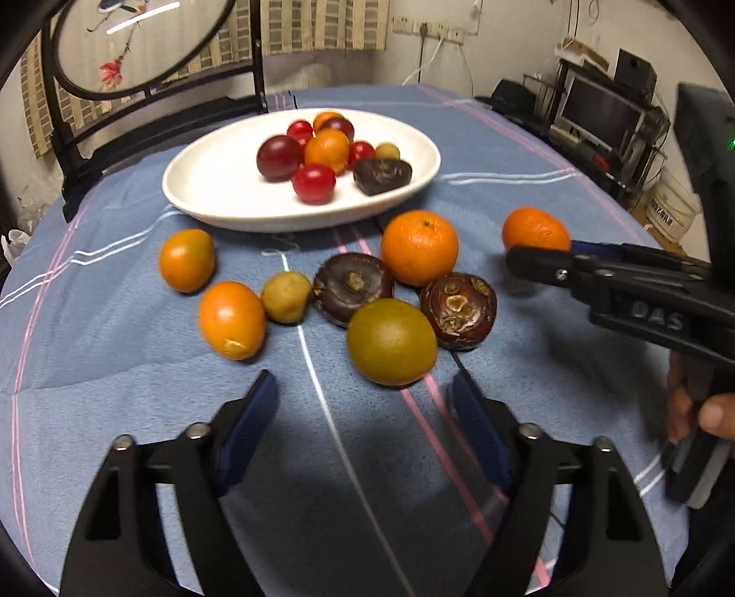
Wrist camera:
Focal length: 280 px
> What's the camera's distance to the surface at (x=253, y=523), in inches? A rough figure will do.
approx. 3 in
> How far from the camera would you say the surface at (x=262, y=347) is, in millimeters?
approx. 137 mm
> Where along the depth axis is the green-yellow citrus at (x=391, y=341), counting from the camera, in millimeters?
approx. 107 mm
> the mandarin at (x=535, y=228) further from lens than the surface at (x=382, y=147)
no
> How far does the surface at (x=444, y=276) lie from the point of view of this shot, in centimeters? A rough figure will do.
approx. 15 cm
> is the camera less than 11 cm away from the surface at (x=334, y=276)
no
